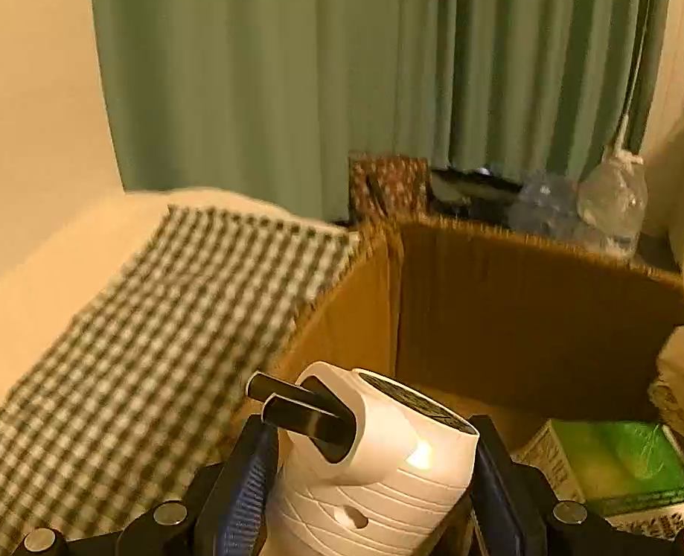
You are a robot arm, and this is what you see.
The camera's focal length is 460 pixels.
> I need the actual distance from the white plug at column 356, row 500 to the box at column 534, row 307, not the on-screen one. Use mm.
Straight-line distance, the white plug at column 356, row 500 to the box at column 534, row 307: 206 mm.
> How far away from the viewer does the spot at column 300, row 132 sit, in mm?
The camera sees the spot at column 300, row 132 at a depth of 1038 mm.
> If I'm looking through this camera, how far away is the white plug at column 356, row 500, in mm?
The scene depth at the white plug at column 356, row 500 is 81 mm.
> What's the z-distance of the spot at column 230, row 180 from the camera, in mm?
The picture puts the spot at column 230, row 180 at a depth of 879 mm.
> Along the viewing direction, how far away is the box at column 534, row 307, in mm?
The box at column 534, row 307 lies at roughly 253 mm from the camera.
